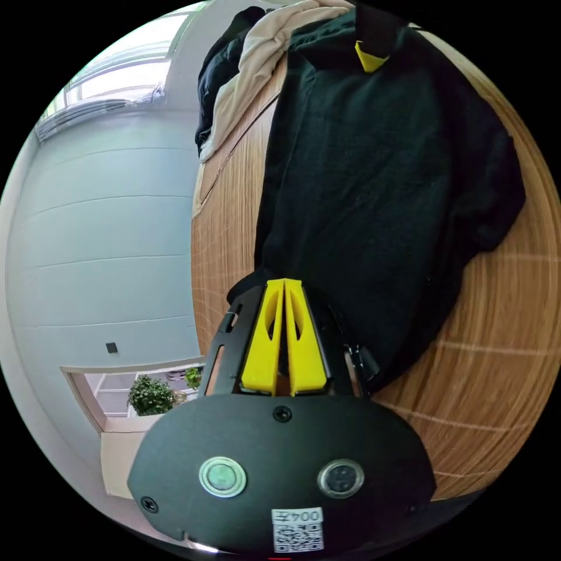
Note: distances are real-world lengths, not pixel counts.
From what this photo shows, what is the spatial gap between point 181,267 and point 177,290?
250 millimetres

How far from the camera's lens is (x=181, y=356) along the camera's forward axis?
159.5cm

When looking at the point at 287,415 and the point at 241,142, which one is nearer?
the point at 287,415

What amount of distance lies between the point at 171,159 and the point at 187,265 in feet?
4.366

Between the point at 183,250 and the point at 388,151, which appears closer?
the point at 388,151

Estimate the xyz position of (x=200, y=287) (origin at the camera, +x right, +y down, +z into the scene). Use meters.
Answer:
(-0.488, 0.021, 0.887)

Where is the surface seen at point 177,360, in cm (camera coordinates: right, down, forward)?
(-124.2, 88.2, 156.6)

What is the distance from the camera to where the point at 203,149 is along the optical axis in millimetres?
817

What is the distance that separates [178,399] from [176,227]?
3057 millimetres

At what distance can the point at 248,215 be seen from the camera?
0.351 meters

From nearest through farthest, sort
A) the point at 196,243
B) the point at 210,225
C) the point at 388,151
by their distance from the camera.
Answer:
1. the point at 388,151
2. the point at 210,225
3. the point at 196,243

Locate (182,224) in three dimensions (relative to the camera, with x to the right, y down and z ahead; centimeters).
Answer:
(-113.3, -65.4, 154.8)

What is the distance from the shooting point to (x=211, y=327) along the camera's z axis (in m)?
0.751

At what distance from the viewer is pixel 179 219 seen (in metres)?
1.525

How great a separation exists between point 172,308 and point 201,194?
1272 millimetres

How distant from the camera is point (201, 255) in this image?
32.82 inches

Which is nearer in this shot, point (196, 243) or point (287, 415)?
point (287, 415)

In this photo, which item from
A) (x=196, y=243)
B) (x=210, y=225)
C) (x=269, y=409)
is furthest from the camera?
(x=196, y=243)

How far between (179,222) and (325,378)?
2012 mm

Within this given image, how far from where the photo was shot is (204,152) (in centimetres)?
77.5

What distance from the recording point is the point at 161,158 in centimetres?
126.4

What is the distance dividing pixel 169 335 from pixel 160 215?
51.90 inches

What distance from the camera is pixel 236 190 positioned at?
40.5 centimetres
